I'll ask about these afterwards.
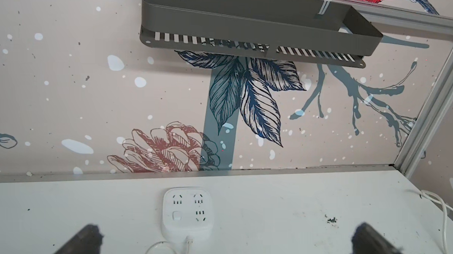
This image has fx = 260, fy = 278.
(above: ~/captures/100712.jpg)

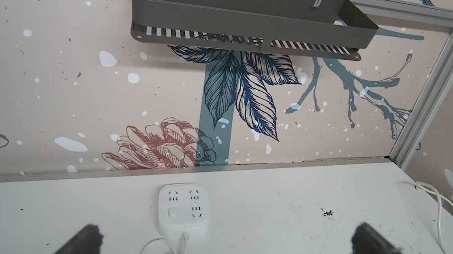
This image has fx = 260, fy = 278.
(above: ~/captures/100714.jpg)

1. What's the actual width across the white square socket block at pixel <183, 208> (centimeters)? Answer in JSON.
{"value_cm": 9.8}
